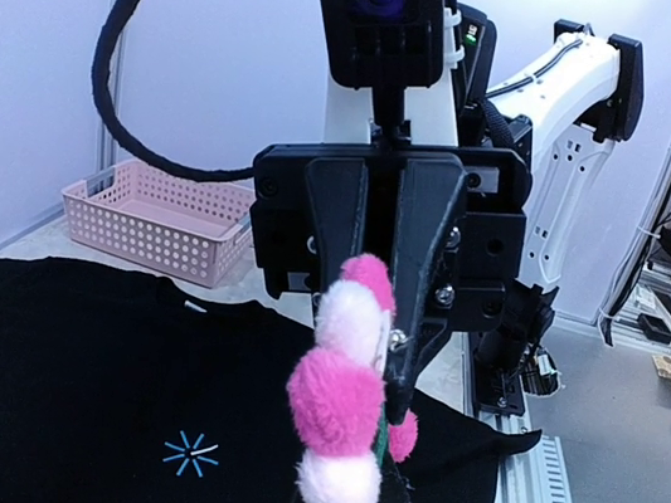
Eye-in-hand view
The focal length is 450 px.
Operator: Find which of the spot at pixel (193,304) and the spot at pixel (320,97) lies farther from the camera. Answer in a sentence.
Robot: For the spot at pixel (193,304) versus the spot at pixel (320,97), the deeper object is the spot at pixel (320,97).
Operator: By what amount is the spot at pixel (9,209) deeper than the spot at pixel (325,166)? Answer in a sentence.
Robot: How much farther the spot at pixel (9,209) is than the spot at pixel (325,166) from the camera: 0.435 m.
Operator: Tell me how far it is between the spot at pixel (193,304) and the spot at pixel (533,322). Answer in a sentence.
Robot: Measured in 3D, the distance from the spot at pixel (193,304) to the spot at pixel (533,322) is 0.431 m.
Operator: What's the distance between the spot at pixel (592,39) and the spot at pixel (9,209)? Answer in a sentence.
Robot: Measured point to point, the spot at pixel (592,39) and the spot at pixel (9,209) are 0.826 m apart.
